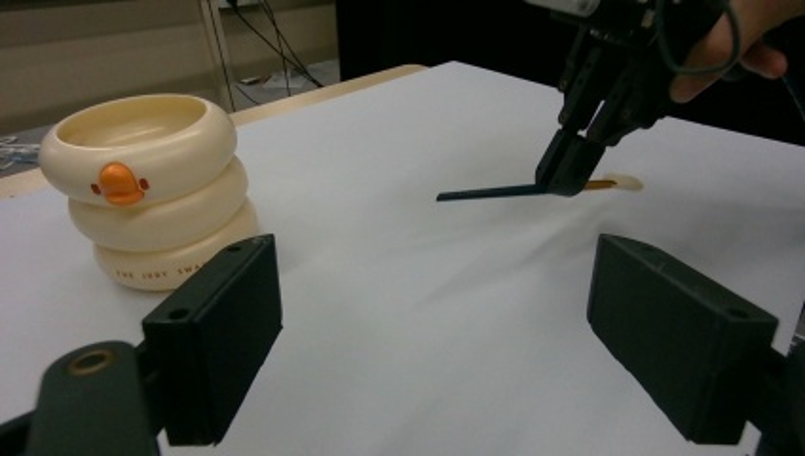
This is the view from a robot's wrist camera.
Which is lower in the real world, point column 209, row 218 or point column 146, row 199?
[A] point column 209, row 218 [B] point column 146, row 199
[A] point column 209, row 218
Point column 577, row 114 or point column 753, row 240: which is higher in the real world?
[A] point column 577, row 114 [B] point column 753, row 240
[A] point column 577, row 114
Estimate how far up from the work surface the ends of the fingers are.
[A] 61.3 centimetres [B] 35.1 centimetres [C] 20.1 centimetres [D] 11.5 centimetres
[D] 11.5 centimetres
